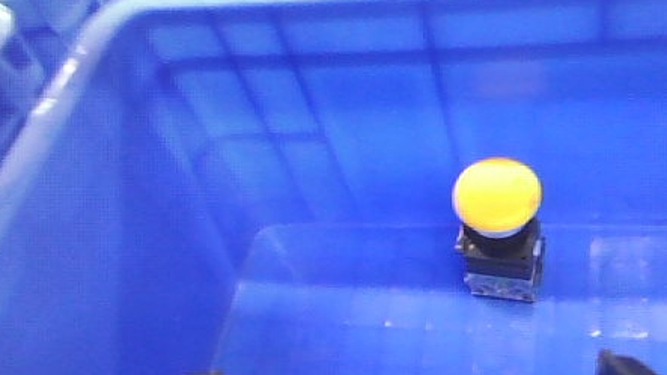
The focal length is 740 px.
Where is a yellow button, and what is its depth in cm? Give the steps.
Position in the image: (497, 195)
Edges: (453, 196), (541, 196)
Size in pixels = 541 − 453 = 88 px
True size ≈ 3.8 cm
Depth = focal length × true size ÷ size in pixels = 740 × 3.8 ÷ 88 = 32.0 cm
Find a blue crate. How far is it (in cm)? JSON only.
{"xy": [220, 195], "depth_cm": 39.9}
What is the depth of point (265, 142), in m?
0.382
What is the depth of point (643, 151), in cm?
34.3
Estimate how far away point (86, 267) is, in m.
0.300
